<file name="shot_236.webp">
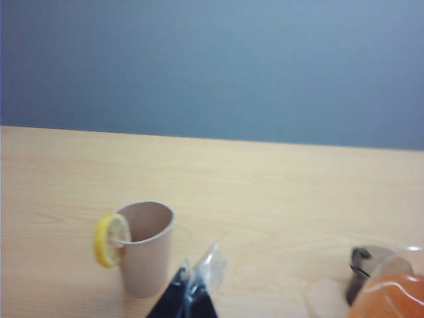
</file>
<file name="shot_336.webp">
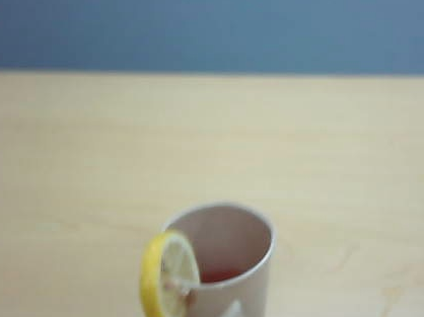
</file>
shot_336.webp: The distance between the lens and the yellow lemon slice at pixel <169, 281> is 10 inches.
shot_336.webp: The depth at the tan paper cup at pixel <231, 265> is 13 inches.
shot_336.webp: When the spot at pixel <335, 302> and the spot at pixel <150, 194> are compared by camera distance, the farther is the spot at pixel <150, 194>.
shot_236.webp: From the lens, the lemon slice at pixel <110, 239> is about 12 inches away.
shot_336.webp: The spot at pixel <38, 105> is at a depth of 28 inches.
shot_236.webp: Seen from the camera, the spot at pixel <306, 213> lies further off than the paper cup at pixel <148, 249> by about 8 inches.
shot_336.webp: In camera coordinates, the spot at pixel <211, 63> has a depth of 47 inches.
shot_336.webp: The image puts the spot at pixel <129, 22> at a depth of 48 inches.
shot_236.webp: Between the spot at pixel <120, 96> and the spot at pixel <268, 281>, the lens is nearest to the spot at pixel <268, 281>.
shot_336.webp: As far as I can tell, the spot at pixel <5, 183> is 21 inches from the camera.
